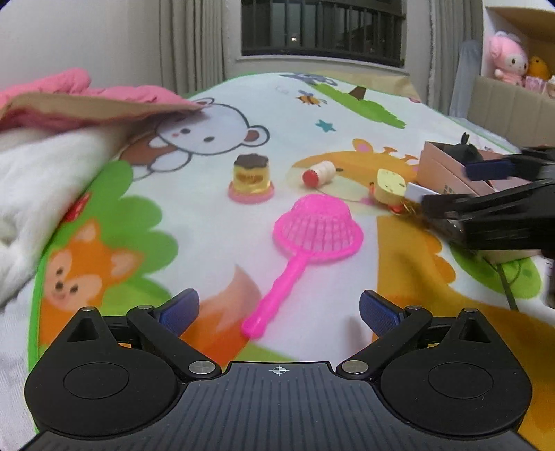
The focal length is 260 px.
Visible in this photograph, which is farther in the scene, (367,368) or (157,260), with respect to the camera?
(157,260)

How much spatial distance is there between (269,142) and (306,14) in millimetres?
1944

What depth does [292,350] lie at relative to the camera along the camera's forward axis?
0.15 meters

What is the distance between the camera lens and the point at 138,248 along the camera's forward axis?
21.5 centimetres

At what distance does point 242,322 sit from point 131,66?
1.45 m

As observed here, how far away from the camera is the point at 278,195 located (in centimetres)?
30.2

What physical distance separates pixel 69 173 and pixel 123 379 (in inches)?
12.32

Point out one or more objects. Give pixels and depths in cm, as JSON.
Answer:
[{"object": "pink strainer", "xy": [317, 226], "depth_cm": 21.1}]

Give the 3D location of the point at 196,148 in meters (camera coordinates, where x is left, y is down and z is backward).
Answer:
(0.122, -0.119, -0.360)

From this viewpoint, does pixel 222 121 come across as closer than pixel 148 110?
No

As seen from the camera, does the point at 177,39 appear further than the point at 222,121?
Yes

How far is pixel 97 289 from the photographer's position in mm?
173

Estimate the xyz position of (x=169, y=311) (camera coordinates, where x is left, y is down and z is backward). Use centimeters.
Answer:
(4.7, 3.5, -10.1)

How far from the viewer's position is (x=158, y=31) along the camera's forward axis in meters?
1.33

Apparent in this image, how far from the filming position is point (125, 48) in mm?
894

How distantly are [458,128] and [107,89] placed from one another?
90.5 cm

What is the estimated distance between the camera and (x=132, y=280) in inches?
7.37

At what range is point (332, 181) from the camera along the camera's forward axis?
33.4 centimetres
